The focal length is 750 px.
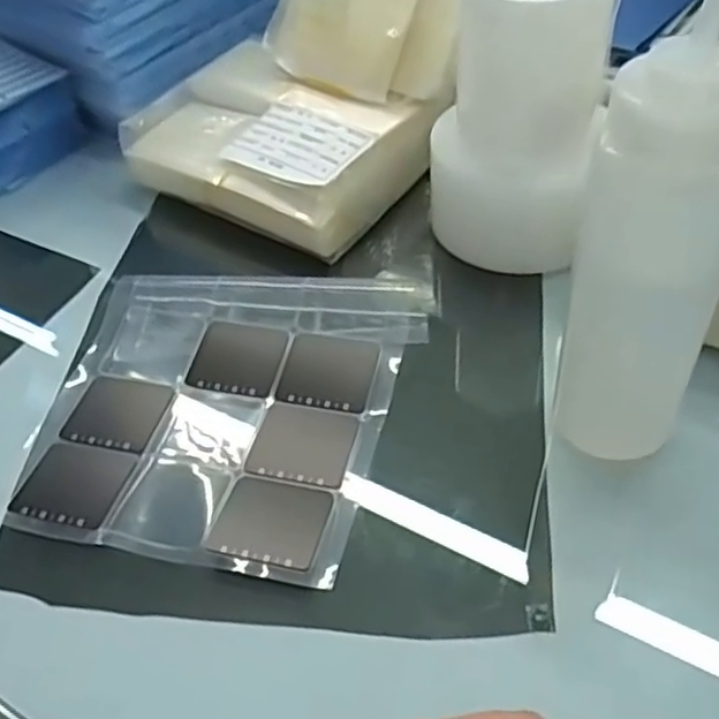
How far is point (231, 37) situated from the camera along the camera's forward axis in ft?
2.239

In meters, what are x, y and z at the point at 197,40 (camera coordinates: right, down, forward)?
(-0.142, -0.279, 0.656)

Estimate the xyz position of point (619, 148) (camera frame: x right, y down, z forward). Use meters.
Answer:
(0.102, -0.083, 0.294)

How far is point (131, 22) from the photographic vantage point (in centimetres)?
58.7

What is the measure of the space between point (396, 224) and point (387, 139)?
0.228 feet

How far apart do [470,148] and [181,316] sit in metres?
0.220

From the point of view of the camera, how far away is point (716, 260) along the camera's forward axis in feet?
1.033

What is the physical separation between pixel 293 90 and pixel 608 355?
35.2 centimetres

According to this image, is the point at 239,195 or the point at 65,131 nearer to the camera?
the point at 239,195

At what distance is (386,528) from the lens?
38.8cm

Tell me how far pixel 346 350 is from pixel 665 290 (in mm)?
199

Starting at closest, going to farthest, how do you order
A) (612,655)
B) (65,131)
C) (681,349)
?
(681,349)
(65,131)
(612,655)

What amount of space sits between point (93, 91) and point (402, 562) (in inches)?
18.44

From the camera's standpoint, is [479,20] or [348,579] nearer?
[348,579]

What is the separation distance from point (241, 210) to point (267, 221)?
2.7cm

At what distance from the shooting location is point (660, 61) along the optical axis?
27.5 centimetres

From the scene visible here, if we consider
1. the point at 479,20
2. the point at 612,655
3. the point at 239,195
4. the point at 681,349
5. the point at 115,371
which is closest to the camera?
the point at 681,349

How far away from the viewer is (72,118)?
2.115 ft

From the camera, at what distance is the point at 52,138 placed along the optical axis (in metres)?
0.639

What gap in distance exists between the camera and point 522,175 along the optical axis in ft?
1.523

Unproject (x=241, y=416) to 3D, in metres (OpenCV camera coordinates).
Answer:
(-0.070, 0.034, 0.443)

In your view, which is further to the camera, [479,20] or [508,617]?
[479,20]

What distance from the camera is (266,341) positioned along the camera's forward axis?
18.69 inches
